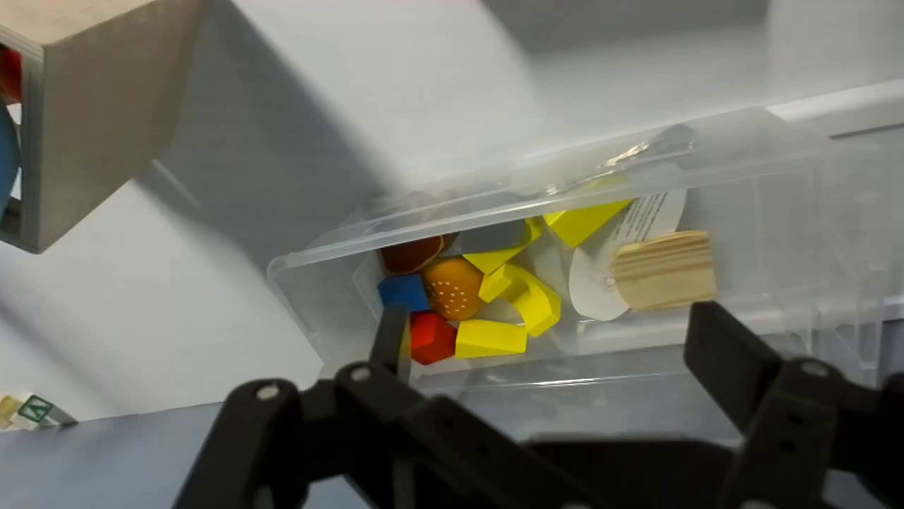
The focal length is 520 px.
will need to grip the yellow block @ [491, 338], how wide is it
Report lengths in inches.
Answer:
1.1 inches.
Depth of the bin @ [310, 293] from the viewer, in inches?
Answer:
13.8 inches.
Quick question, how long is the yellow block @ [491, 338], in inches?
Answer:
2.3 inches.
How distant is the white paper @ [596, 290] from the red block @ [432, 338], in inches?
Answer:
5.4 inches.
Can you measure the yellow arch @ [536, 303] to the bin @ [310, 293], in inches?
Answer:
6.7 inches.
